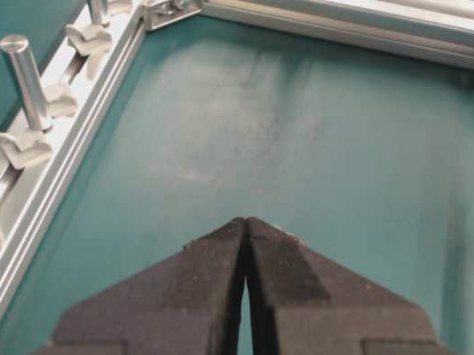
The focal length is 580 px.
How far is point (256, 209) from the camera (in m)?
0.295
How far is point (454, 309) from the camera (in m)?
0.272
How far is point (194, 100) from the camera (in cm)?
33.3
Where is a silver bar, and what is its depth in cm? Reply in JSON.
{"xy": [14, 45], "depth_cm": 23.9}
